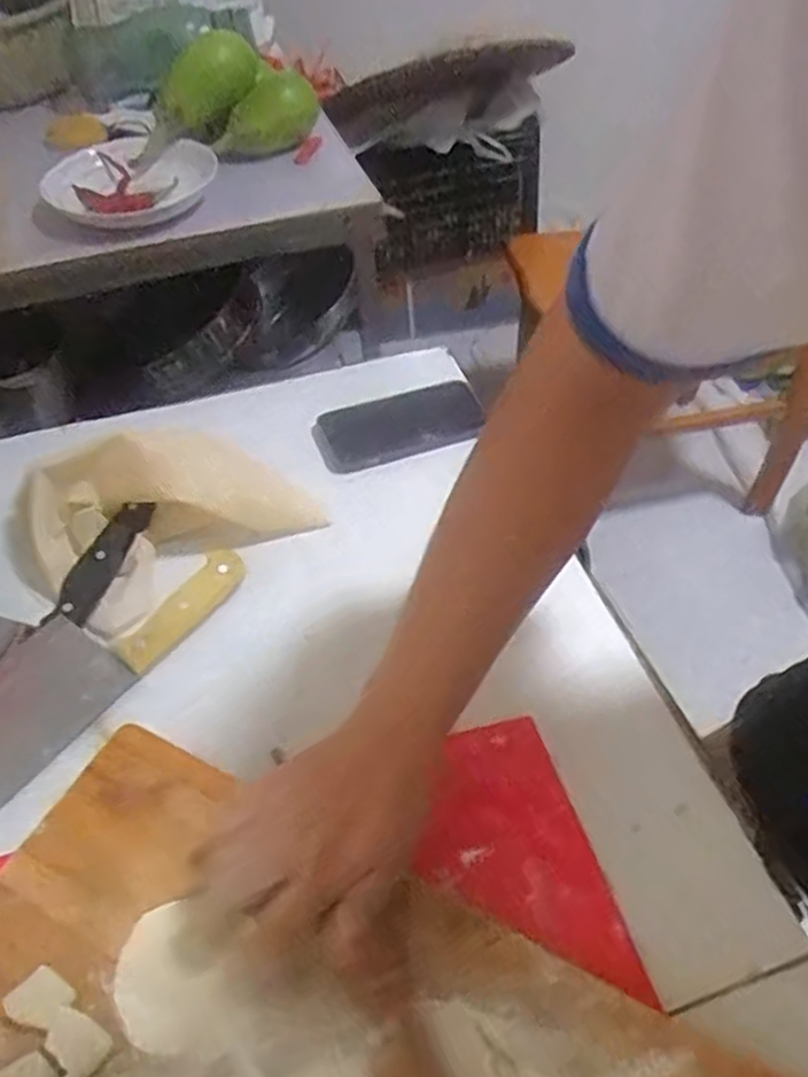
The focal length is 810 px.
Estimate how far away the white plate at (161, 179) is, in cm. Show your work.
Edges: (43, 176), (215, 176)
Physical size ≈ 20.2 cm
Apparent size = 215 - 43 = 172 px
Distance = focal length × physical size / apparent size = 810 × 20.2 / 172 = 95.1 cm
